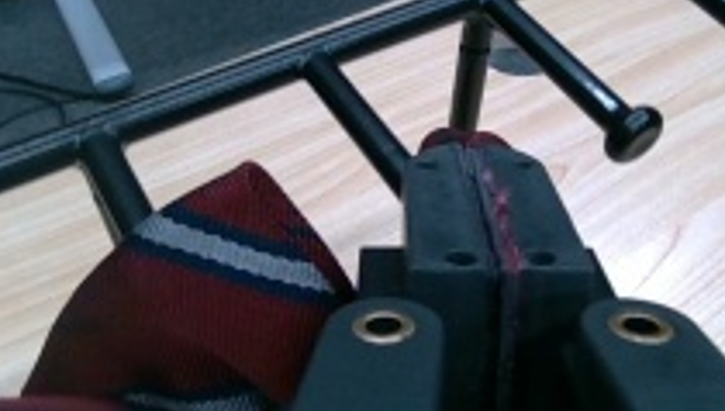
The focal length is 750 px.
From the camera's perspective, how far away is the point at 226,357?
0.302ft

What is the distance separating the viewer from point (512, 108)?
0.415m

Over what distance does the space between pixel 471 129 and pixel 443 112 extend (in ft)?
0.721

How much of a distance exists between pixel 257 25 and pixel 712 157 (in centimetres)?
120.8

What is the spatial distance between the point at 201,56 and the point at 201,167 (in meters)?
1.084

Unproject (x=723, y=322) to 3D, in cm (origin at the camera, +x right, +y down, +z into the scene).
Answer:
(15.9, 5.2, 32.5)

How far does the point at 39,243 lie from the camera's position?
0.360m

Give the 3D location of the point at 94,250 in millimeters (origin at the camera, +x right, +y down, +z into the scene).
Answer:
(-125, 21, 357)

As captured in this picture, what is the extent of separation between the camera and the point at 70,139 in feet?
0.442

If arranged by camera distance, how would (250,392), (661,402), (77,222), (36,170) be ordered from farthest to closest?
1. (77,222)
2. (36,170)
3. (250,392)
4. (661,402)

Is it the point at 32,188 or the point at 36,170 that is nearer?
the point at 36,170

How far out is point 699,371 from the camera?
0.065 metres

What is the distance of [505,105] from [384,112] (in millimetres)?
68

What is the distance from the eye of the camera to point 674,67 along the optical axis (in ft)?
1.432

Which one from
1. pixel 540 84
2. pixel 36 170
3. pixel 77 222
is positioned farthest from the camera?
pixel 540 84

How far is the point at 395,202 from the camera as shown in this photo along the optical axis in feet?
1.221

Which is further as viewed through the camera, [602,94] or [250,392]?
[602,94]

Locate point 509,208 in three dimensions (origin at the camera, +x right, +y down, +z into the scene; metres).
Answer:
(0.018, 0.000, 0.091)

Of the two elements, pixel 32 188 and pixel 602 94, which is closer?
pixel 602 94

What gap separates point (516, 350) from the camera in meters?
0.081

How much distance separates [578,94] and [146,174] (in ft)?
0.938

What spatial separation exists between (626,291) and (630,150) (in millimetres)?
214

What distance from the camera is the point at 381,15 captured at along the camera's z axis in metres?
0.158
